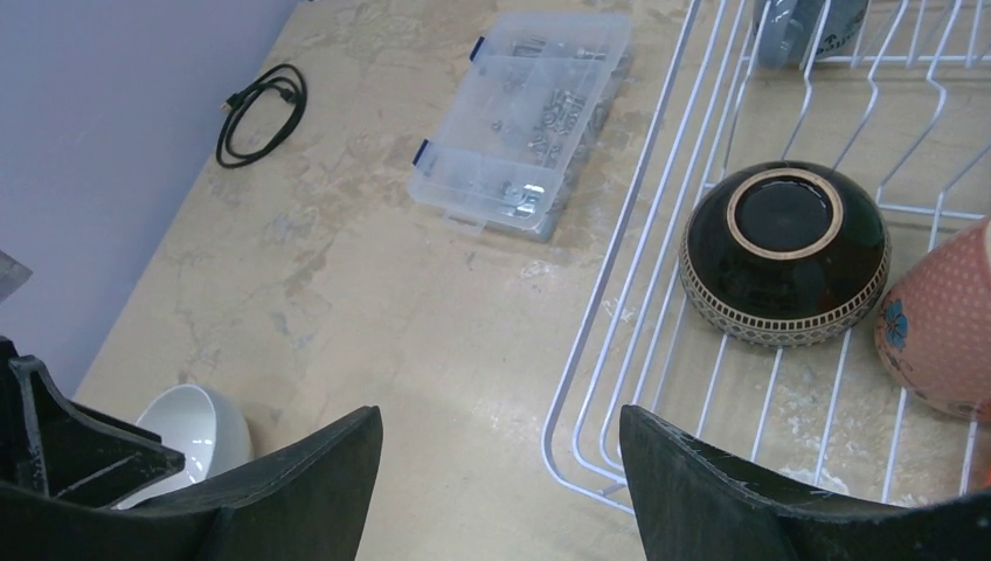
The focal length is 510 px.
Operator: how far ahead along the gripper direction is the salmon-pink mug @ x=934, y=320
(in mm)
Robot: The salmon-pink mug @ x=934, y=320 lies ahead of the gripper tips, along the gripper axis, by 61 millimetres.
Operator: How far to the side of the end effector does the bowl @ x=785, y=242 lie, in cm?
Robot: The side-to-side move that centers the gripper on the bowl @ x=785, y=242 is 14.5 centimetres to the right.
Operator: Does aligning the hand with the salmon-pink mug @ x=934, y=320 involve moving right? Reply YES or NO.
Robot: YES
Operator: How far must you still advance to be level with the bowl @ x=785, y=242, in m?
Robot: In the gripper's forward direction, the gap from the tips to the bowl @ x=785, y=242 measures 0.117 metres.
